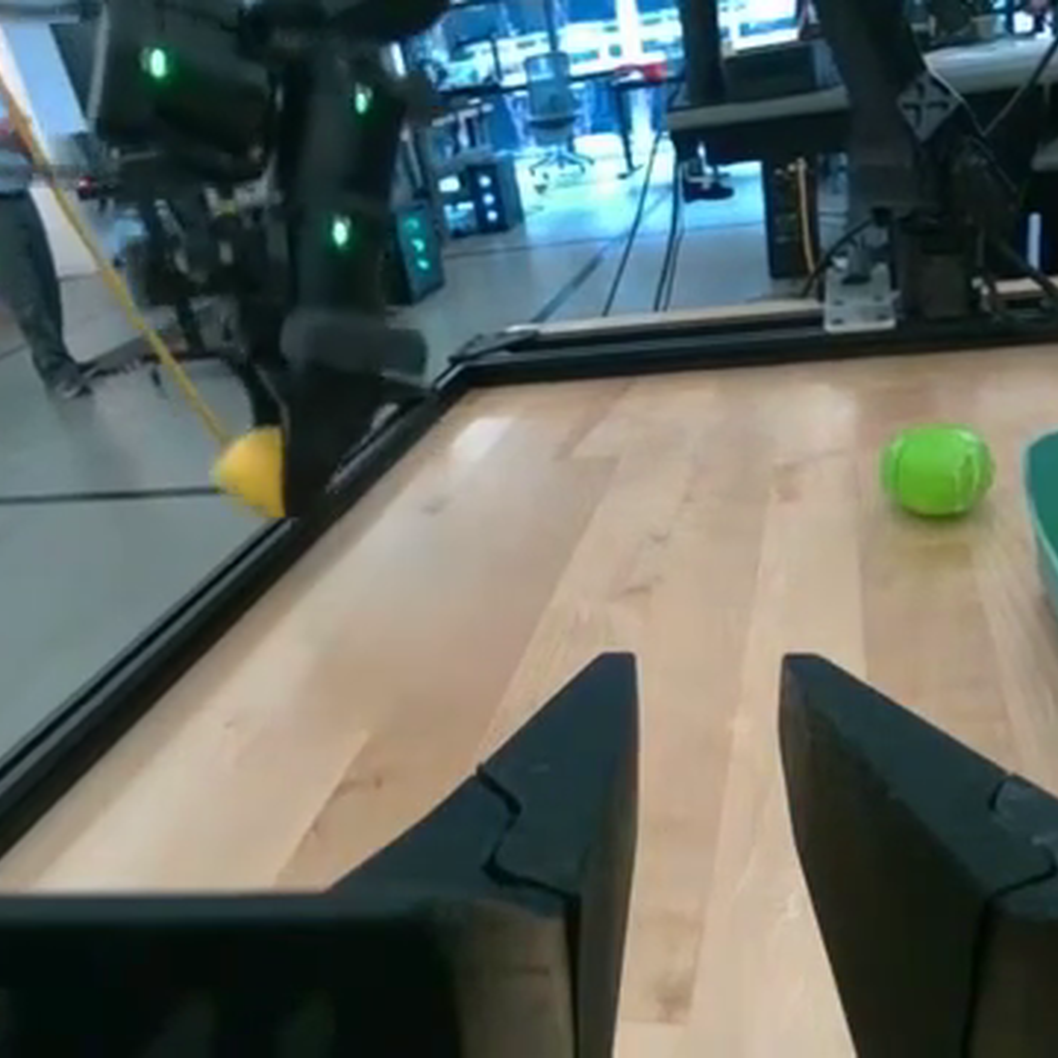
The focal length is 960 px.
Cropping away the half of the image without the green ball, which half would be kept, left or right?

Right.

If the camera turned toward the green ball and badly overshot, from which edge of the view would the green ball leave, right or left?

Left.

